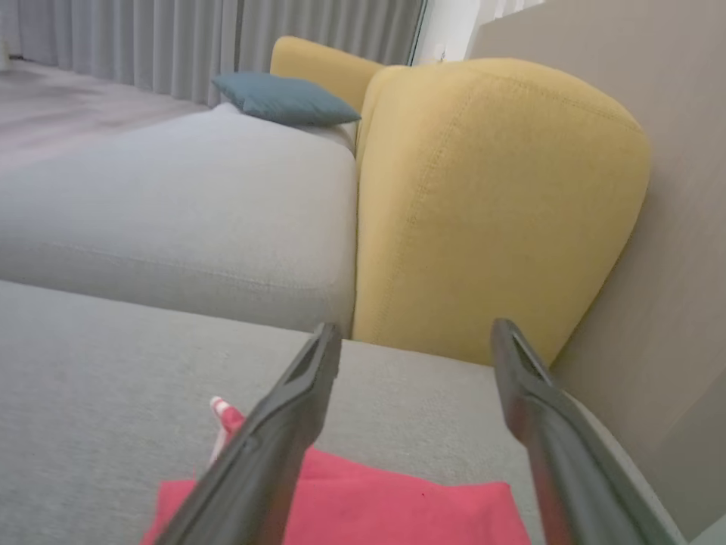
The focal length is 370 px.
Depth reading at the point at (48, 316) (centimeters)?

The camera is 33.3 cm from the point at (48, 316).

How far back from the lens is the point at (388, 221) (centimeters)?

The camera is 48.2 cm from the point at (388, 221).

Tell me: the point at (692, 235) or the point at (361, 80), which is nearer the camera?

Looks like the point at (692, 235).

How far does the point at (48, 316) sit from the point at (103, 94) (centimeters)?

Around 316.3 cm, point to point.

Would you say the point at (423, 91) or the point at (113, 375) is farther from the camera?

The point at (423, 91) is the more distant one.

